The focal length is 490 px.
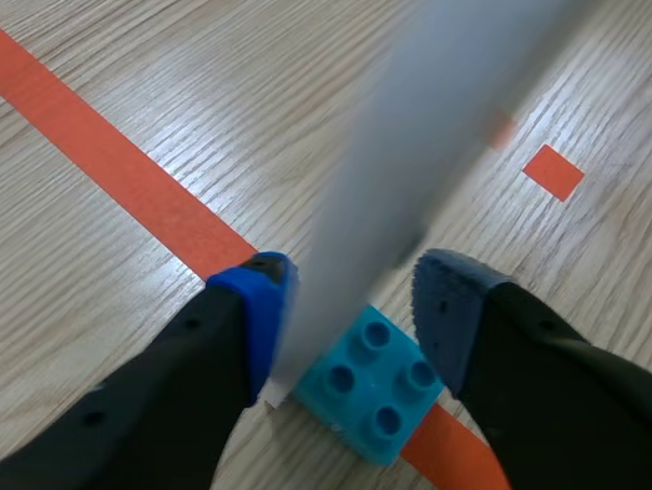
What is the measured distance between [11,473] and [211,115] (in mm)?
150

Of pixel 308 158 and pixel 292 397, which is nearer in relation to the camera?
pixel 292 397

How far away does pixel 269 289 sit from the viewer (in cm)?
11.8

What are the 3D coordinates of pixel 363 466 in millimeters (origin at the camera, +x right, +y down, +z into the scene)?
(11, 66, 145)

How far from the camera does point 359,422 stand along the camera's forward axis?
0.426 ft

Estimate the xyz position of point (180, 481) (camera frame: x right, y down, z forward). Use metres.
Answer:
(-0.026, 0.042, 0.086)

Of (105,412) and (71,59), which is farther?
(71,59)

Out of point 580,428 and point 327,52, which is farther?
point 327,52

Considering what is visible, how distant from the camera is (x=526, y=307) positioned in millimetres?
103

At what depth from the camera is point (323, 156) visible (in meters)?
0.187

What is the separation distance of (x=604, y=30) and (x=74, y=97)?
23.7 centimetres

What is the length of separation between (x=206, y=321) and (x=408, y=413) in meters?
0.063

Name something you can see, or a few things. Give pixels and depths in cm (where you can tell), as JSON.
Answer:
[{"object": "blue brick", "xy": [367, 380], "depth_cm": 13.4}, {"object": "card", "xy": [413, 156]}]

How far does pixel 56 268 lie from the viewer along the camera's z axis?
15.8 centimetres

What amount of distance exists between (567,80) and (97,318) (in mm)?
213

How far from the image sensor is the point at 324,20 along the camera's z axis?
215 millimetres

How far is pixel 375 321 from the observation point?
14.0cm

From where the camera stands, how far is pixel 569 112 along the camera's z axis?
0.211 m
